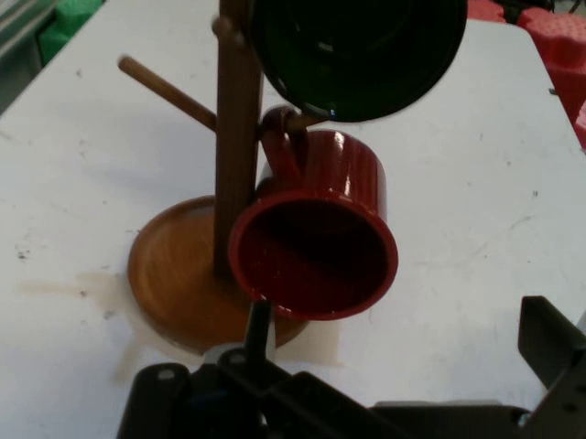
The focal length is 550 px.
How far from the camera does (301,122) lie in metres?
0.308

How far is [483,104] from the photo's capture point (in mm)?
651

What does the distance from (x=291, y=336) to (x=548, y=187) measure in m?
0.322

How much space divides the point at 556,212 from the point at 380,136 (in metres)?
0.185

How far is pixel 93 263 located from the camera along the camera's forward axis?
16.56 inches

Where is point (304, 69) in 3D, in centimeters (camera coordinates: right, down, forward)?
(0.5, -7.6, 28.1)

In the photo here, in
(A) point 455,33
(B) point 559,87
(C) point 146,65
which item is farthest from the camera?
(B) point 559,87

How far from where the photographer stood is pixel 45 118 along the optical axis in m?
0.553

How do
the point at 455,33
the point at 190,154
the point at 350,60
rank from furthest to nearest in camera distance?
the point at 190,154, the point at 350,60, the point at 455,33

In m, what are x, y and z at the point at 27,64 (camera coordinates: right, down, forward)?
(-0.425, -0.248, 0.894)

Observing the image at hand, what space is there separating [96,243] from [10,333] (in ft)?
0.305

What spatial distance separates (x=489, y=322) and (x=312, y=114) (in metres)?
0.240

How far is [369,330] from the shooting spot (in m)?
0.399

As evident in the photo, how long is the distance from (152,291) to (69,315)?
0.061 m

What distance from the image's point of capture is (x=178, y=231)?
42.1cm

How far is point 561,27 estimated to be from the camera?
3.067 ft

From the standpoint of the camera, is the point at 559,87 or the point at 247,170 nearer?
the point at 247,170

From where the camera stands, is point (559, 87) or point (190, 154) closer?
point (190, 154)

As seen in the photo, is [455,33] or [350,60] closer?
[455,33]

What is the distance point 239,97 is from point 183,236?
0.166 m

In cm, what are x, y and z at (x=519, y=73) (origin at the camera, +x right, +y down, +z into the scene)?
(28.9, -18.6, 71.5)

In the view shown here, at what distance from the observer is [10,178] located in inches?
19.00

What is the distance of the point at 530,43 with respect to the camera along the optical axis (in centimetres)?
78.5
